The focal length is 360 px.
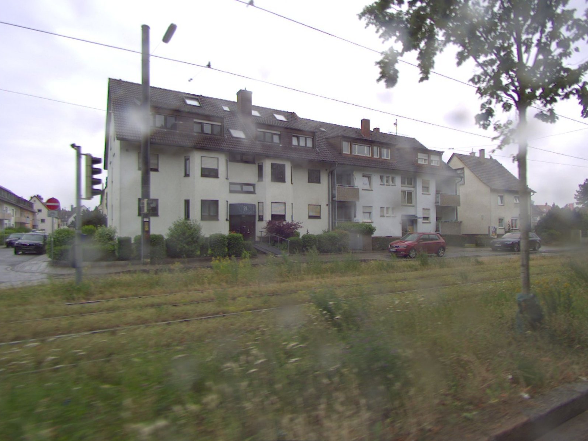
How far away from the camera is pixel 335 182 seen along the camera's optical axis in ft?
97.4

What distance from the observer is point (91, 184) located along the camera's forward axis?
31.0 ft

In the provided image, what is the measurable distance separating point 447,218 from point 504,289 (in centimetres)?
3181

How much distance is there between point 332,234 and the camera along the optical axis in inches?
938

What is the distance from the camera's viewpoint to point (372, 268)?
42.1 ft

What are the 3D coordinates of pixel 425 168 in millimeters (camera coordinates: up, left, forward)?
(4817, -12685, 35132)

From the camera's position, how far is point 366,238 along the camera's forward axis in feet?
83.9

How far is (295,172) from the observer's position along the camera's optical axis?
28.4 metres

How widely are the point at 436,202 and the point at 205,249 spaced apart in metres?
27.9

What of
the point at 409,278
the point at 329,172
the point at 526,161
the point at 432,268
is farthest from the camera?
the point at 329,172

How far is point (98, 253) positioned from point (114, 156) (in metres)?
9.06

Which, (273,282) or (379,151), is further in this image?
(379,151)

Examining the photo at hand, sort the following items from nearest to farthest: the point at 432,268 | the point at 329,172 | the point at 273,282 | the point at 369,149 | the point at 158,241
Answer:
the point at 273,282 → the point at 432,268 → the point at 158,241 → the point at 329,172 → the point at 369,149

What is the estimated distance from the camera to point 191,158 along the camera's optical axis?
23449 mm

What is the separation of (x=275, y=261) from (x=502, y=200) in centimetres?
3983

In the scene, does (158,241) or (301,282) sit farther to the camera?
(158,241)

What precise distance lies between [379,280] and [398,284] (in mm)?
930

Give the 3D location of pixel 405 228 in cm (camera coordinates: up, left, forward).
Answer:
(-72, -1078, 3516)

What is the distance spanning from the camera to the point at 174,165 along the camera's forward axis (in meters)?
23.6

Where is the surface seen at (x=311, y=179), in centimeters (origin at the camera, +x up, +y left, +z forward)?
(315, -138, 2916)

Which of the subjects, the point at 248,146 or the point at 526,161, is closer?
the point at 526,161

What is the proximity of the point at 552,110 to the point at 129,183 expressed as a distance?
22.3m

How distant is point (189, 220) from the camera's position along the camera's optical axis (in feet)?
64.1
